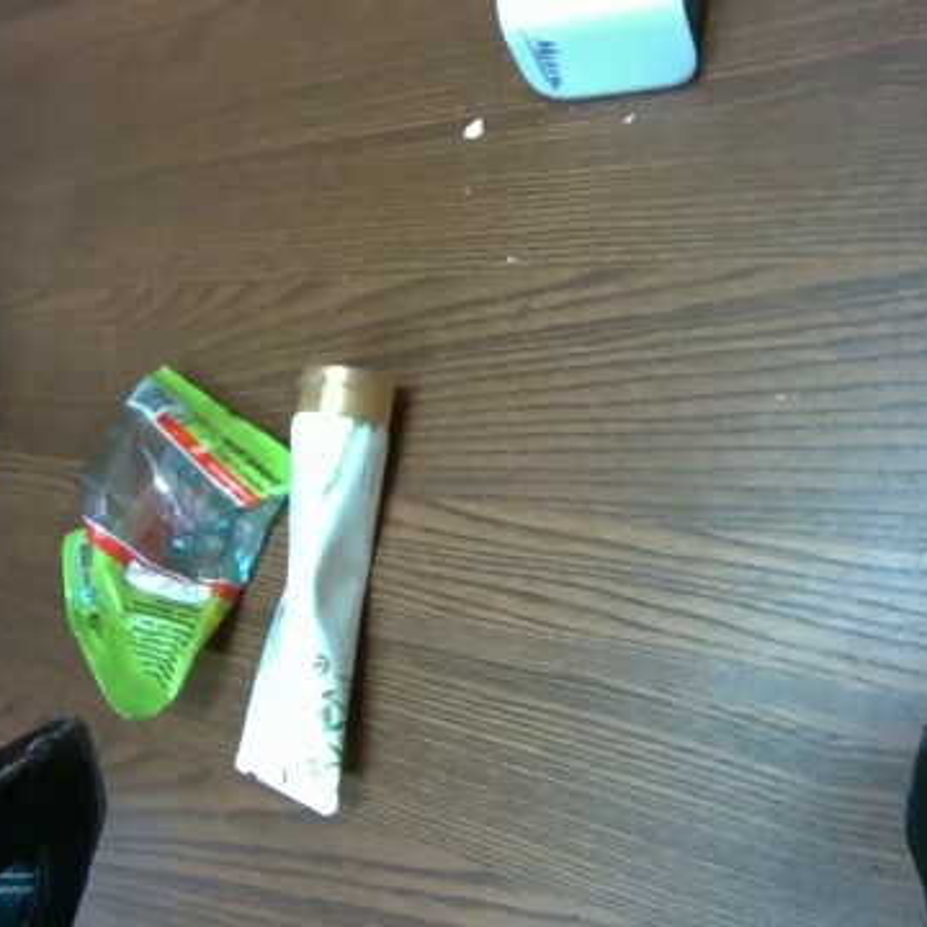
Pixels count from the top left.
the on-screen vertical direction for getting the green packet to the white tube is down
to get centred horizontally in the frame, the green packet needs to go right.
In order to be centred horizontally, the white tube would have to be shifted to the right.
